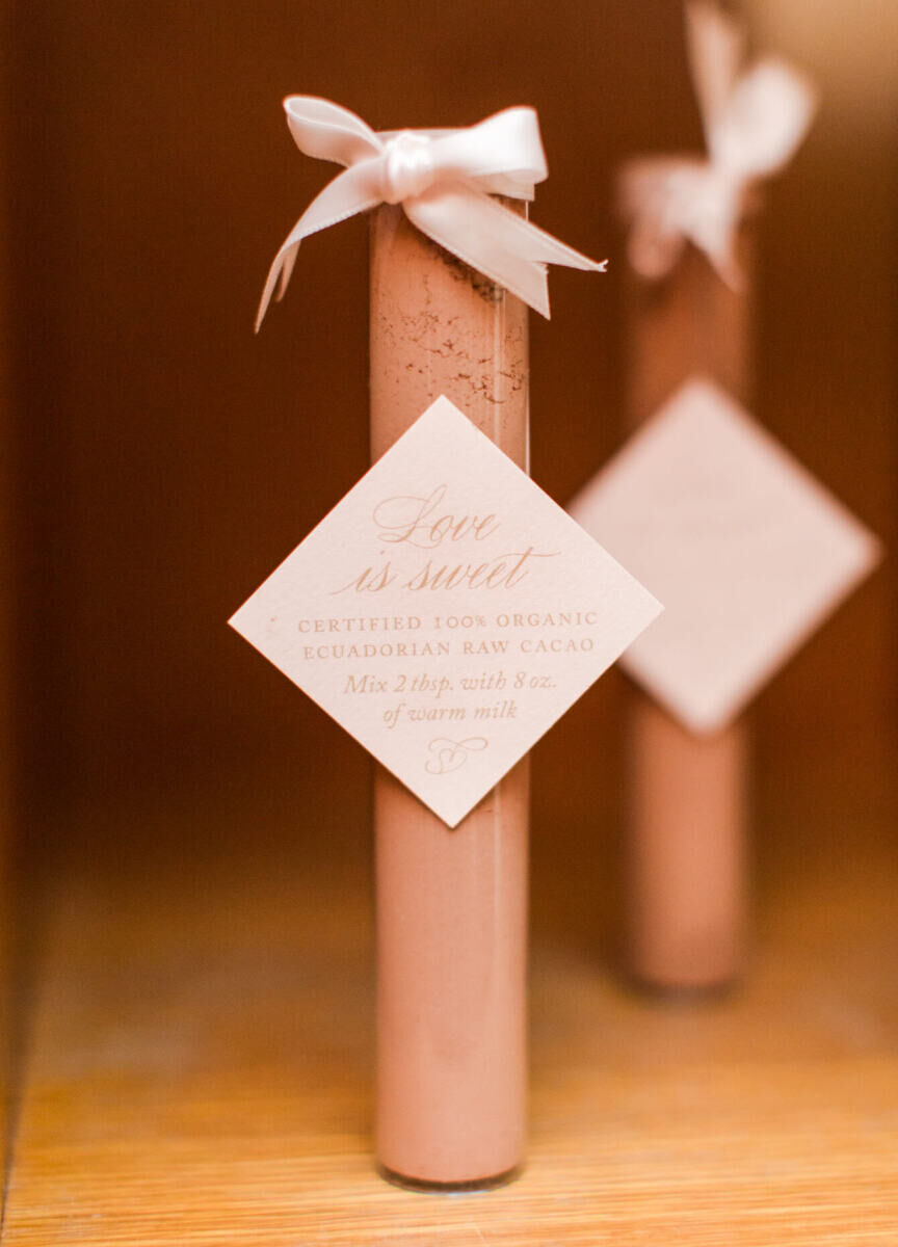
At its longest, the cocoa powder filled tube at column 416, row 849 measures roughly 16.6 cm.
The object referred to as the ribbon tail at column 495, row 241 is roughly 3.4 cm long.
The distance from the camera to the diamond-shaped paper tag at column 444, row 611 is 35.2 cm.
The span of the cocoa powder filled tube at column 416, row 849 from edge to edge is 2.6 cm.
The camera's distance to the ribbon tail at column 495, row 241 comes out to 34.3 cm.
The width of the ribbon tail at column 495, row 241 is 1.1 cm.
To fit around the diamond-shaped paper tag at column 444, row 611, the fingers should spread 5.6 cm.
